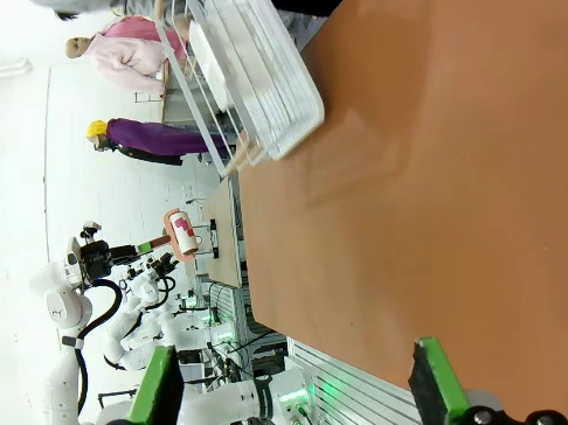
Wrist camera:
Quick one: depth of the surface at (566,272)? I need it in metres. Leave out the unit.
0.30

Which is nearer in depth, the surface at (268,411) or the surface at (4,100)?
surface at (268,411)

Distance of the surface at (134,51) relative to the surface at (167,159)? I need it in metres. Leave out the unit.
2.08

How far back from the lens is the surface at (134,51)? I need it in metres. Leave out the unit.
2.63

